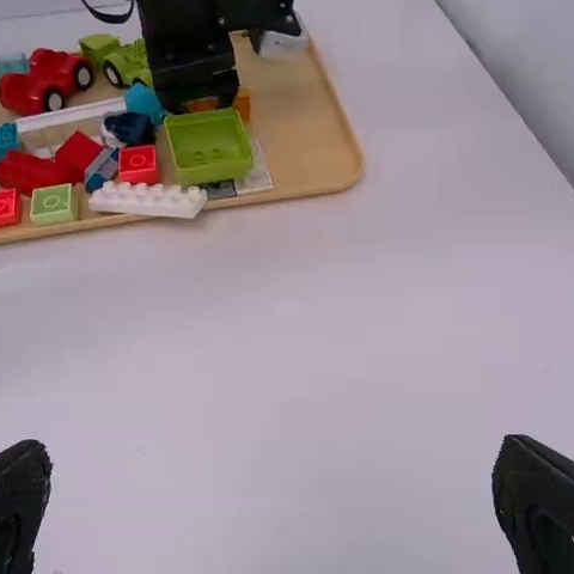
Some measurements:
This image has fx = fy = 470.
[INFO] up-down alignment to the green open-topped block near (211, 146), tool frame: 0.009 m up
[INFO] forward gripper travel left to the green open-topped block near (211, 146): 0.352 m
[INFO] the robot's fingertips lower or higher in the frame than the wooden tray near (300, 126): lower
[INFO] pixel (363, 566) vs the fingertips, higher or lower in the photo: lower
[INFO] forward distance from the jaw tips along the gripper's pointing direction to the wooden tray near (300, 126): 0.422 m
